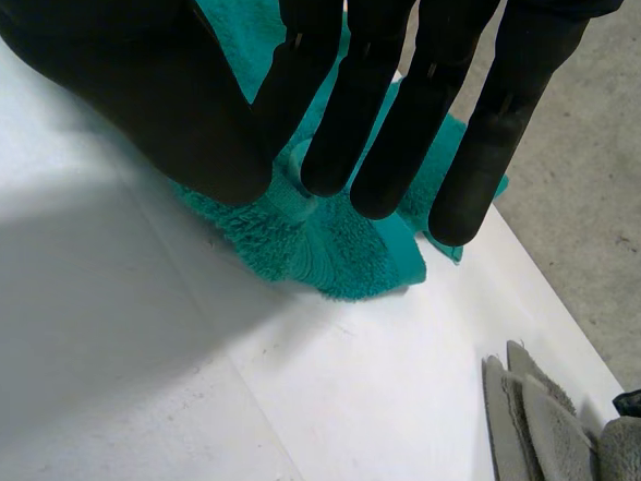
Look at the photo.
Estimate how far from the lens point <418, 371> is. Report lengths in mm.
It's 246 millimetres away.
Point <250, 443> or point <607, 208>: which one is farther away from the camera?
Point <607, 208> is the farther one.
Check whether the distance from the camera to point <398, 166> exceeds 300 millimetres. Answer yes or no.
No
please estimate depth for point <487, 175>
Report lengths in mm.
Maybe 117 millimetres.
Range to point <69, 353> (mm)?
It's roughly 125 millimetres from the lens.
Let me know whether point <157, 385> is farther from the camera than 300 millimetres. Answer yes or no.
No
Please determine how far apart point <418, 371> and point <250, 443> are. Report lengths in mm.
That's roughly 125 millimetres.
